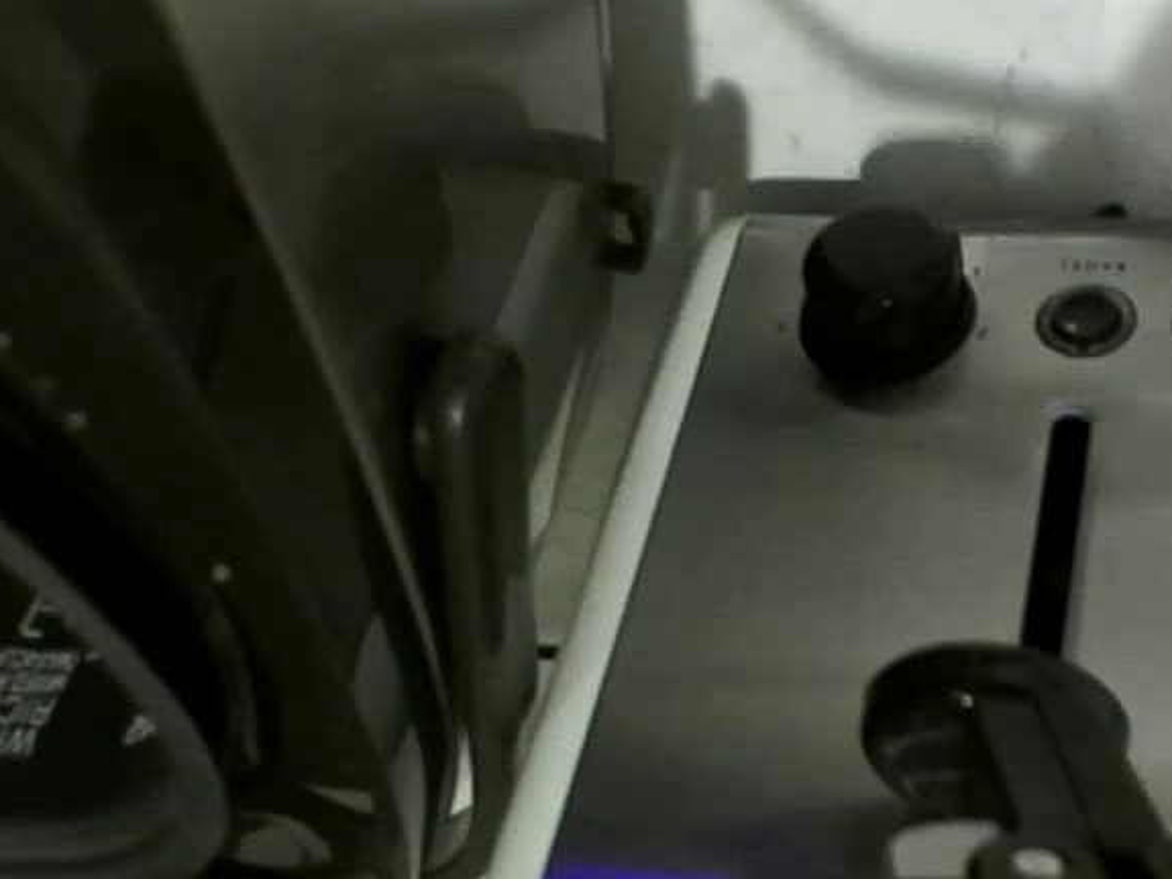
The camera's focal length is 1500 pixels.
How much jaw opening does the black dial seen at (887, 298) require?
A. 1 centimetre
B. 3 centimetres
B. 3 centimetres
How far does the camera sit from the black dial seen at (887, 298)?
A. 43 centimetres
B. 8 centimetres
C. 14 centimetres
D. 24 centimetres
D. 24 centimetres
